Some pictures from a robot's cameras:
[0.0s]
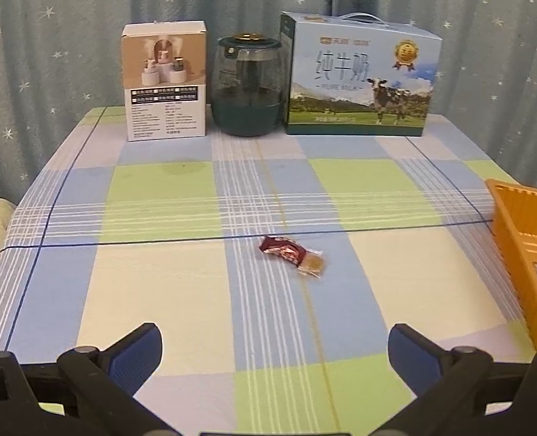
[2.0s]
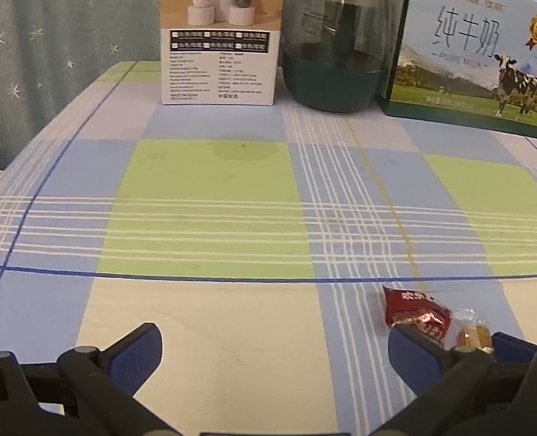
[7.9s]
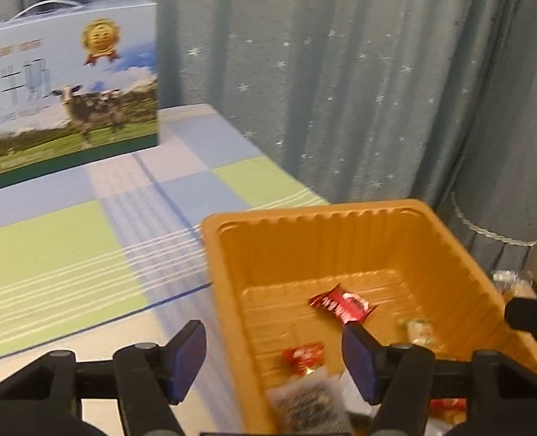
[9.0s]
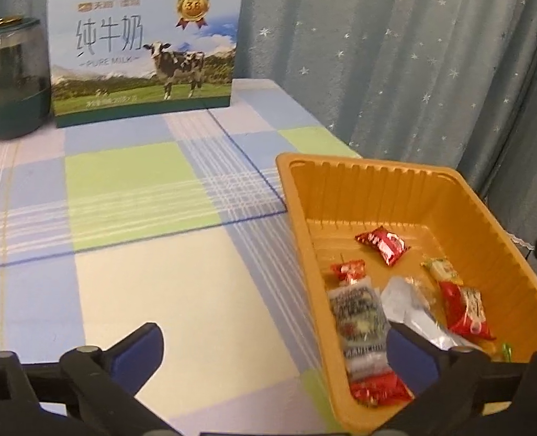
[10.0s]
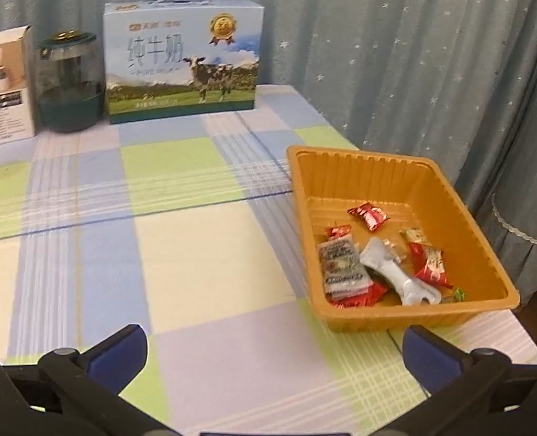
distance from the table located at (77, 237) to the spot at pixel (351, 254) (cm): 31.0
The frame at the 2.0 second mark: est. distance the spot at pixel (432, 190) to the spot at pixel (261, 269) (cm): 19.0
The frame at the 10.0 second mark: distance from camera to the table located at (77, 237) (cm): 41.9
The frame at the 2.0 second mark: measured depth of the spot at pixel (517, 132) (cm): 47.5
